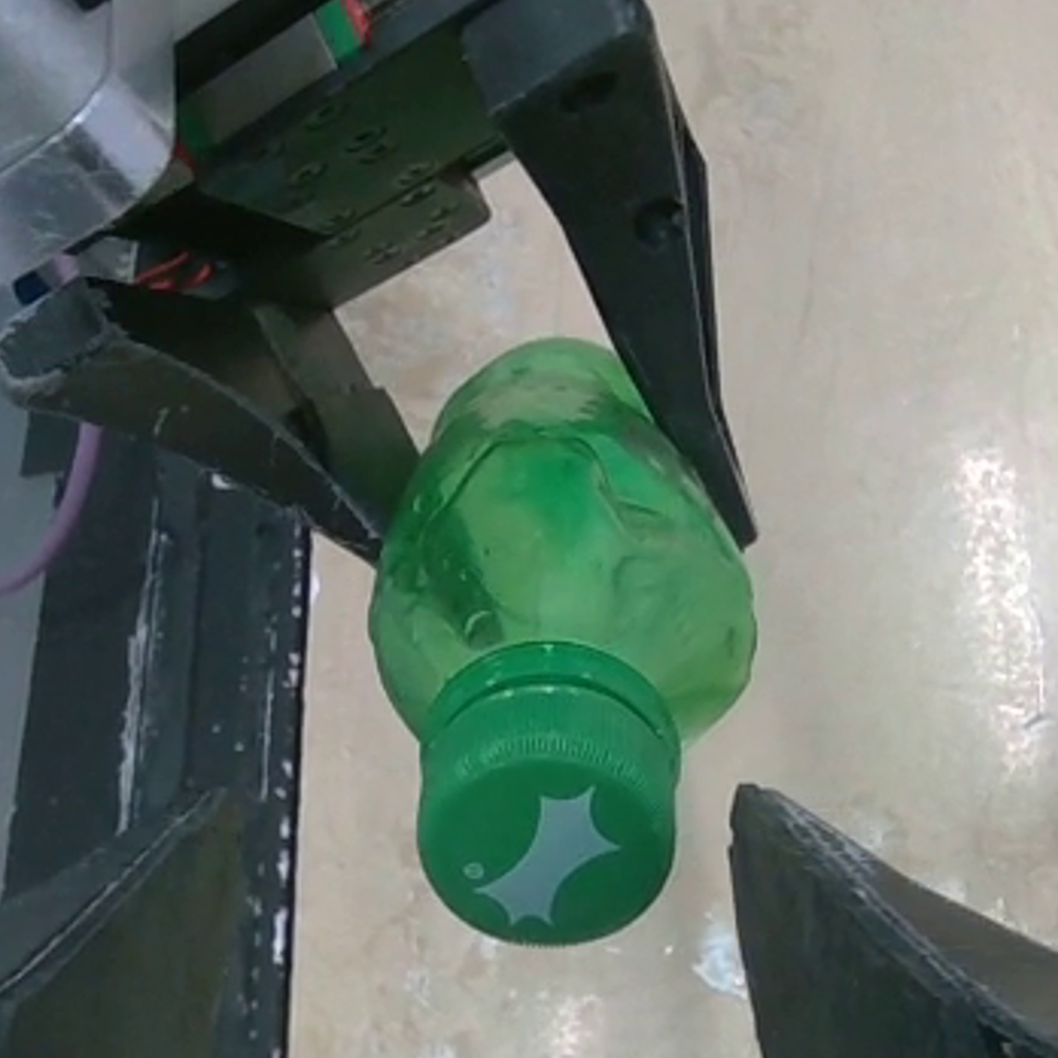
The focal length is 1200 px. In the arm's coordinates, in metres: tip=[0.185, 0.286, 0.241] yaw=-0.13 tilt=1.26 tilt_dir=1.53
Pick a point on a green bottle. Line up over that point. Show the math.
Green bottle: at (567, 630)
Where the gripper would land: (480, 815)
Offset right in the image ≈ 0.011 m
Offset up in the image ≈ 0.026 m
Image right, in the arm's axes = (cos(yaw), sin(yaw)) = (cos(-0.13), sin(-0.13)) = (0.992, -0.130)
Image up, in the arm's axes = (-sin(yaw), cos(yaw)) = (0.130, 0.992)
Move = offset right × image right + offset up × image up = 0.011 × (0.992, -0.130) + 0.026 × (0.130, 0.992) = (0.014, 0.024) m
Target = tip + move = (0.185, 0.286) + (0.014, 0.024) = (0.199, 0.310) m
Distance to move = √(0.014² + 0.024²) = 0.028 m
Lined up before the move (within 0.02 m)? 0.028 ≥ 0.02, so no
